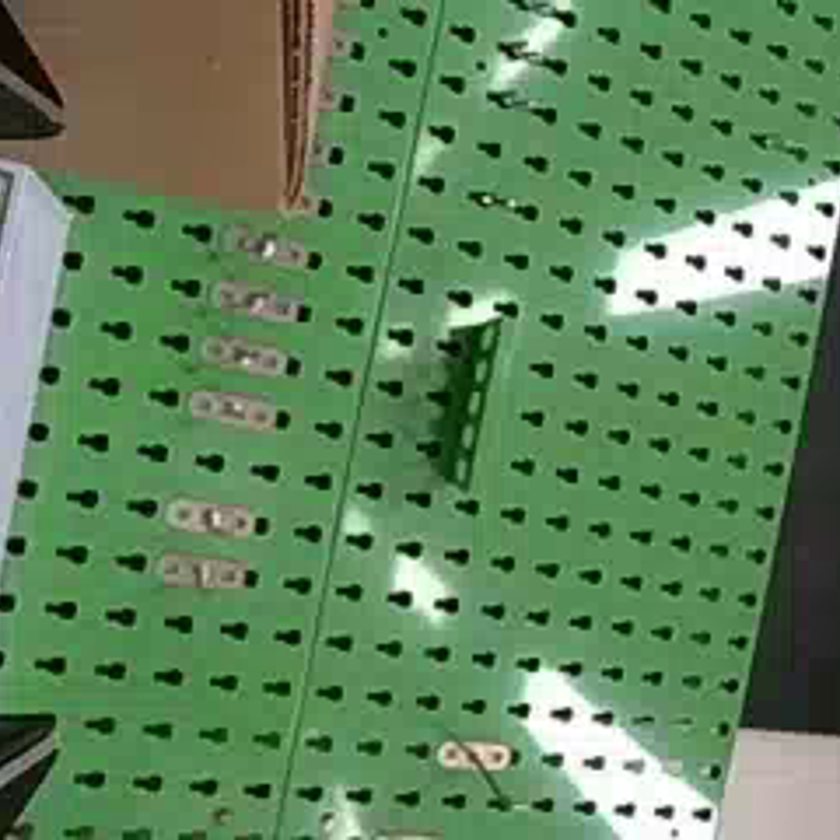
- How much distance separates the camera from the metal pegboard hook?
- 759 mm.
